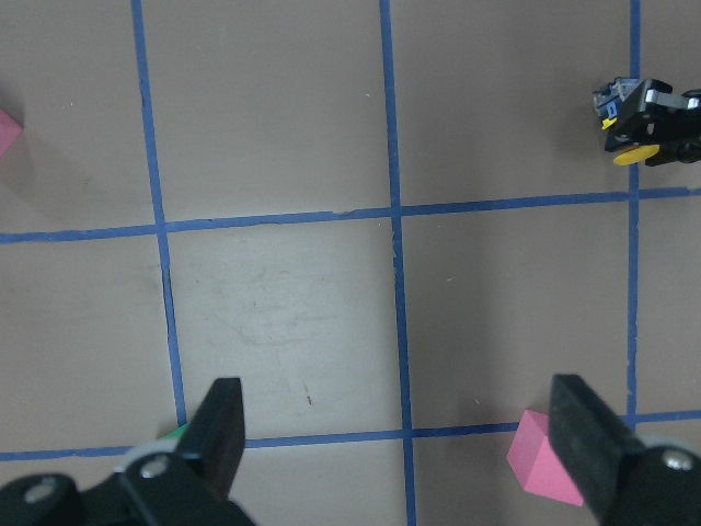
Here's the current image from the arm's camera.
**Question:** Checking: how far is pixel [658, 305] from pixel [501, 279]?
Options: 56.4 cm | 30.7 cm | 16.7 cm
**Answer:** 16.7 cm

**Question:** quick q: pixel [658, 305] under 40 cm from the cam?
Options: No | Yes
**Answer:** No

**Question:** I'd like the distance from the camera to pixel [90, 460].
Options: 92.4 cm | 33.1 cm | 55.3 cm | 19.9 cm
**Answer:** 55.3 cm

